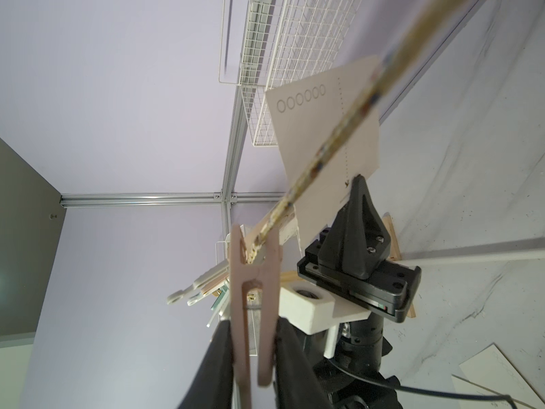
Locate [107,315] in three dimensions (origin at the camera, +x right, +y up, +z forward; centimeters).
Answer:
(-48.8, -30.4, 63.7)

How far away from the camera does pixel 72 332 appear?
59.9 centimetres

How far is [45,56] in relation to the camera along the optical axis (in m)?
0.353

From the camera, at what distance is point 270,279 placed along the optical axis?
0.092 m

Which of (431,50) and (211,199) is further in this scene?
(211,199)

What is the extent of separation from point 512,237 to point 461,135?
181 mm

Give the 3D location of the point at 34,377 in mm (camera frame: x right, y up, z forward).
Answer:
(-615, -417, 544)

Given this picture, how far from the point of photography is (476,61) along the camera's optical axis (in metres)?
0.431

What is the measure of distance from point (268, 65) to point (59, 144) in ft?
1.787

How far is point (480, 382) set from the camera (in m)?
0.447

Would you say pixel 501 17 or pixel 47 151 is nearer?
pixel 501 17

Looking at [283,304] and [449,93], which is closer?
[283,304]

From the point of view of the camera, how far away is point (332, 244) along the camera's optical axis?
0.719ft

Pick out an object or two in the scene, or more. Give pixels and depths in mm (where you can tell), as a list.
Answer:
- wooden clothespin [237,283]: 90 mm
- string [318,164]

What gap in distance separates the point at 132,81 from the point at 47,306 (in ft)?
2.125

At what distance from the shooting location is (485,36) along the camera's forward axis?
417 mm

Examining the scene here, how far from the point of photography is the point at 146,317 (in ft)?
2.179

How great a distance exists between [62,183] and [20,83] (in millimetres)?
362
